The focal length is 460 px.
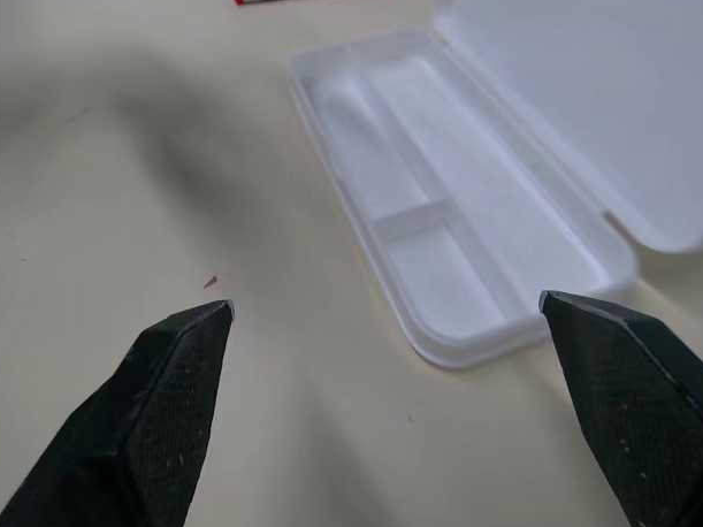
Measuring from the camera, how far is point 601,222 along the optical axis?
0.197m

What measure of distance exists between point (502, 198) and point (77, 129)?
0.783 ft

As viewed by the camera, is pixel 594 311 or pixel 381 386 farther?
pixel 381 386

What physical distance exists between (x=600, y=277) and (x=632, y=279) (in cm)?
1.3

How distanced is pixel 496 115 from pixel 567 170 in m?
0.051

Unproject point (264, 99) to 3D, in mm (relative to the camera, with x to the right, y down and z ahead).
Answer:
(-51, -95, 263)

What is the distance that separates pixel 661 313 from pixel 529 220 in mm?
62

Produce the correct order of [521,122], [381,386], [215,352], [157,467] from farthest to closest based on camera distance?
1. [521,122]
2. [381,386]
3. [215,352]
4. [157,467]

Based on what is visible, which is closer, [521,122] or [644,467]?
[644,467]

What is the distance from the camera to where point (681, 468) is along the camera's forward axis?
0.061 metres

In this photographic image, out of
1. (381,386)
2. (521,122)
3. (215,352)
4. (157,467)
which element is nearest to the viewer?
(157,467)

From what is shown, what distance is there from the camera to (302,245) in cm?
20.2

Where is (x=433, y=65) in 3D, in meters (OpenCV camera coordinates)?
(0.049, -0.119, 0.272)

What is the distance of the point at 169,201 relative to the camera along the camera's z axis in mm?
222

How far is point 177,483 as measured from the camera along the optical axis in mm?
70

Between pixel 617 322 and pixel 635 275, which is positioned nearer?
pixel 617 322

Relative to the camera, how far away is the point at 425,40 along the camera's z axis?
286 millimetres

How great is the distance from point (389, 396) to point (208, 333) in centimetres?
9.1

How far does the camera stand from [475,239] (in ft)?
0.647

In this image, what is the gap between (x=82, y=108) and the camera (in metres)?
0.269

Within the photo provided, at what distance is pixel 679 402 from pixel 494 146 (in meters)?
0.186

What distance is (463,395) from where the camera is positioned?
161mm

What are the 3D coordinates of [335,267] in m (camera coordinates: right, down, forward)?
(-0.007, 0.002, 0.194)
